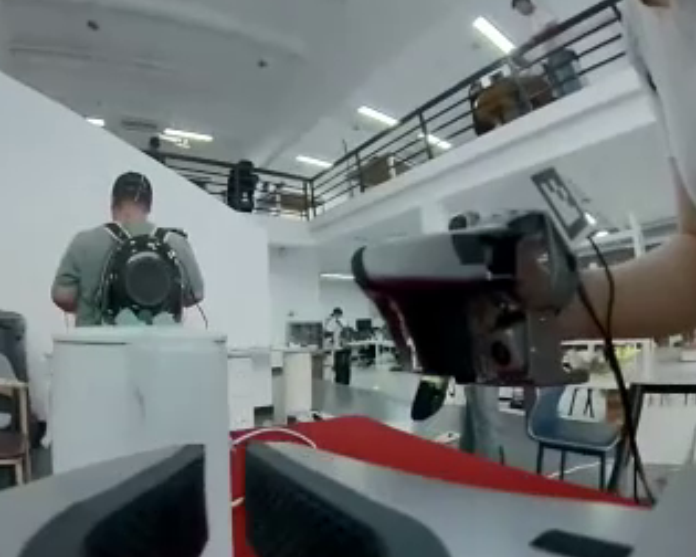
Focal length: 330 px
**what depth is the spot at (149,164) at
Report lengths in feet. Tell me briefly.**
Approximately 8.7 feet.

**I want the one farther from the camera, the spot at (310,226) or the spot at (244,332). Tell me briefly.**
It's the spot at (310,226).

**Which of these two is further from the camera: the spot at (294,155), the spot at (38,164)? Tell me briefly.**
That would be the spot at (294,155).

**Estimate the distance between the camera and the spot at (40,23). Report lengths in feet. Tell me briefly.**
Estimated at 9.5 feet.

